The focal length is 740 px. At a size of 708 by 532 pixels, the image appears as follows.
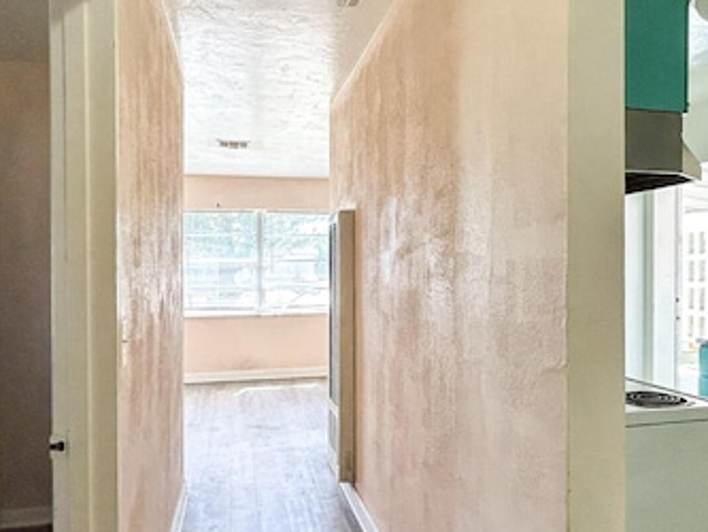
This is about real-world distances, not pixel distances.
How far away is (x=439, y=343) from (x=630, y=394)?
0.67 metres

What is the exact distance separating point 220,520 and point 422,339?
6.43ft

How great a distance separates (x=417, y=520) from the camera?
2712 mm

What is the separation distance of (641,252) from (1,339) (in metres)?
4.12

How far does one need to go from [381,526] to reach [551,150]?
2.38m

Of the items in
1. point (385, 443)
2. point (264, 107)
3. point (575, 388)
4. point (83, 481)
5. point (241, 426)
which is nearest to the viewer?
point (575, 388)

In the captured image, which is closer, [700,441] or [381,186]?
[700,441]

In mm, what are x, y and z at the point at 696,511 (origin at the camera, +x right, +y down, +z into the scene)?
(997, 714, 1988)

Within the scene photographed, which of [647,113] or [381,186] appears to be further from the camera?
[381,186]

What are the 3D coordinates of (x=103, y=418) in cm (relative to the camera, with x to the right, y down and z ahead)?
(-60, 38, 190)

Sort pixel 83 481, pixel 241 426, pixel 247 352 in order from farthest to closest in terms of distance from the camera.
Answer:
1. pixel 247 352
2. pixel 241 426
3. pixel 83 481

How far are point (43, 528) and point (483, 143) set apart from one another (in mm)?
3538

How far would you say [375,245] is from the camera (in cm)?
374

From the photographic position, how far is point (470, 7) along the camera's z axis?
2.19m

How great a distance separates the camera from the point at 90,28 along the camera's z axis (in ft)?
6.42

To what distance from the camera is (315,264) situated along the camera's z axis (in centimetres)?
955

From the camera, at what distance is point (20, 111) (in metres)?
4.51

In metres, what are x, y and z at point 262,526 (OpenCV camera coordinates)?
(-0.47, 1.36, 3.87)

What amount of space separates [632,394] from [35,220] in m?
3.51

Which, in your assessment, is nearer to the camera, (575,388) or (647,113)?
(575,388)

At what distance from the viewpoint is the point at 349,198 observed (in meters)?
4.52

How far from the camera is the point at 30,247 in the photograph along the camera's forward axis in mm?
4501

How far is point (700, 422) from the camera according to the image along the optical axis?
200 centimetres
